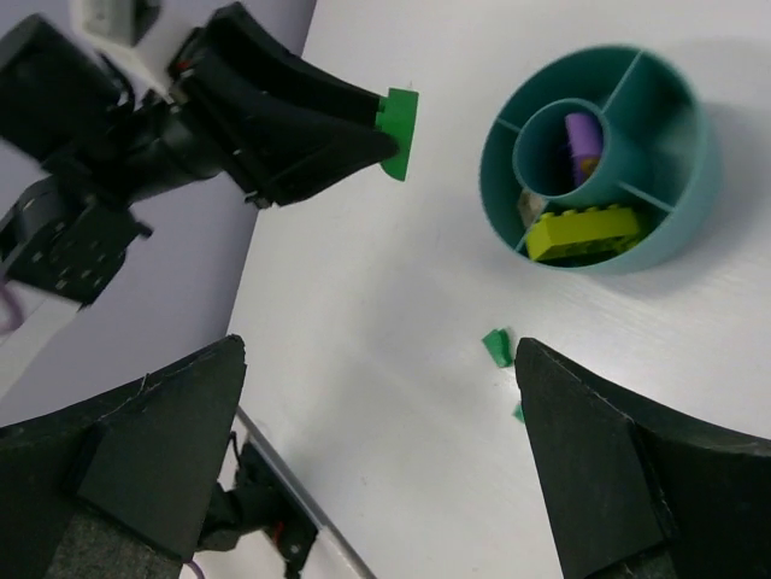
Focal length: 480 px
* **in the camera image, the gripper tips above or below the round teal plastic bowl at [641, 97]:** below
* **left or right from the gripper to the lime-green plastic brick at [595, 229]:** right
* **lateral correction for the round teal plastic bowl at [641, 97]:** right
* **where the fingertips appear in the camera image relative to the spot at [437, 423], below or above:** above
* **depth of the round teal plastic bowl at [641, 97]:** 0.313 m
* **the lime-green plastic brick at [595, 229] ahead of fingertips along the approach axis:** 0.141 m
